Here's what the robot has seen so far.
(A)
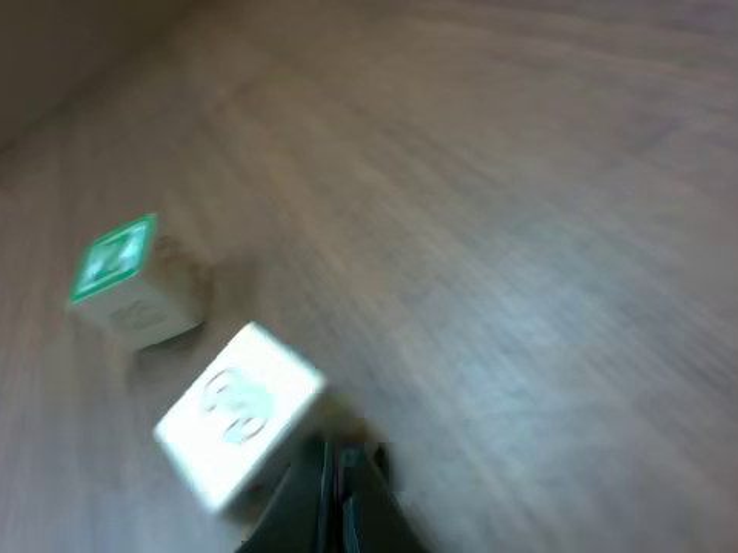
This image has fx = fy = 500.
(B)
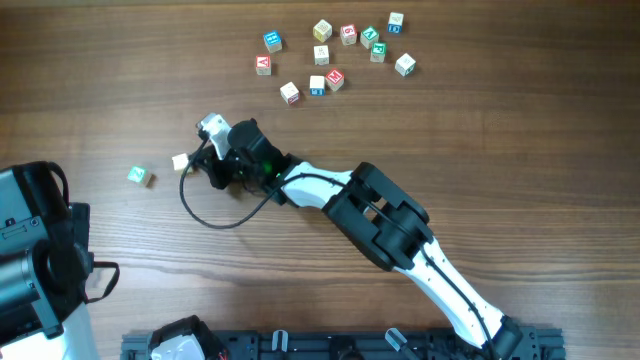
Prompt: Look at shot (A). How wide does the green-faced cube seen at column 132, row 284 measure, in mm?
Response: 45mm

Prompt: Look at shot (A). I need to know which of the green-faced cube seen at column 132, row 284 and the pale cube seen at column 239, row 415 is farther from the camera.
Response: the green-faced cube

